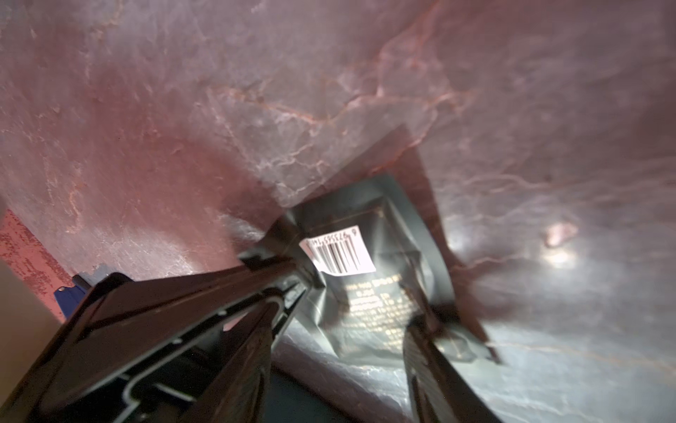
Before approaching the black packet, how far must I move horizontally and vertically to be lined up? A rough figure will do.
Answer: Right 0.02m / up 0.03m.
How much should the hand move in the plane normal to the approach direction to point right at the white barcode label? A rough figure will do.
Answer: Right 0.00m / up 0.03m.
